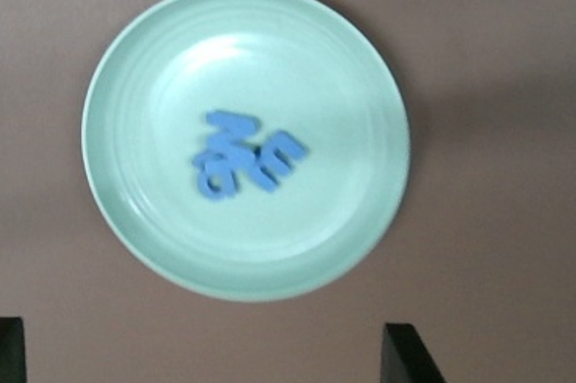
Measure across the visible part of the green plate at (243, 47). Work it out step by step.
Actual size ≈ 19.9 cm
Edges: (83, 141), (409, 141)
Apparent size = 409 − 83 = 326 px
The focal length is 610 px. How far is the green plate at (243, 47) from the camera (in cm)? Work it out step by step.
Depth = focal length × actual size ÷ apparent size = 610 × 19.9 ÷ 326 = 37.2 cm
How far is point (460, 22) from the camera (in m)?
0.36
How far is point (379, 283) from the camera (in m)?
0.41
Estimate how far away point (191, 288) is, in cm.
39.4
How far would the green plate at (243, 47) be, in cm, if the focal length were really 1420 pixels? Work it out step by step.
Depth = focal length × actual size ÷ apparent size = 1420 × 19.9 ÷ 326 = 86.7 cm
